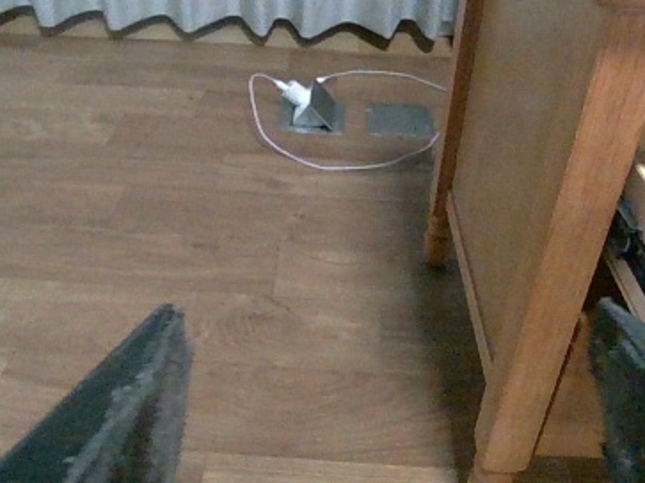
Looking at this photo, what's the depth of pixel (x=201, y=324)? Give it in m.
0.889 metres.
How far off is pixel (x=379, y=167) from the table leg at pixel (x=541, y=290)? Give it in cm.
73.8 centimetres.
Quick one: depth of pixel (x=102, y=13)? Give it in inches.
64.4 inches.
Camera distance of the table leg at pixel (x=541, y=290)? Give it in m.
0.479 metres.
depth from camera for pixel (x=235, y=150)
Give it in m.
1.232 metres.
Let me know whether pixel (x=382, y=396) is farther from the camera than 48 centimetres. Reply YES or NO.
YES.
